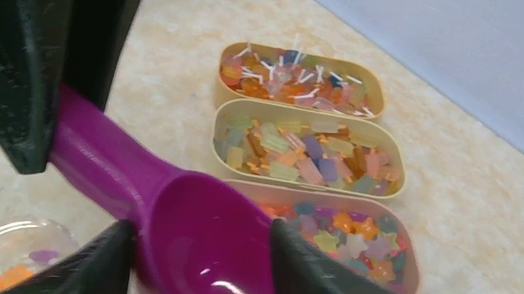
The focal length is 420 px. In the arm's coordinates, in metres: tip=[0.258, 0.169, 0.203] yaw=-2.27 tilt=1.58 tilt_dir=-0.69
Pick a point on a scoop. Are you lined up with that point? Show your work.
Scoop: pixel (205, 288)
Where the gripper would land if lowered vertically: (201, 231)
Gap right in the picture ≈ 0.001 m
Gap up in the picture ≈ -0.021 m
Picture right, in the arm's axes = (cos(yaw), sin(yaw)) = (cos(-2.27), sin(-2.27)) = (-0.644, -0.765)
Picture up, in the arm's axes = (-sin(yaw), cos(yaw)) = (0.765, -0.644)
Move = gap right × picture right + gap up × picture up = 0.001 × (-0.644, -0.765) + (-0.021) × (0.765, -0.644) = (-0.017, 0.013) m
Target = tip + move = (0.258, 0.169) + (-0.017, 0.013) = (0.241, 0.182) m
Length of the move = √((-0.017)² + 0.013²) = 0.021 m
Lined up (within 0.02 m)? 0.021 ≥ 0.02, so no
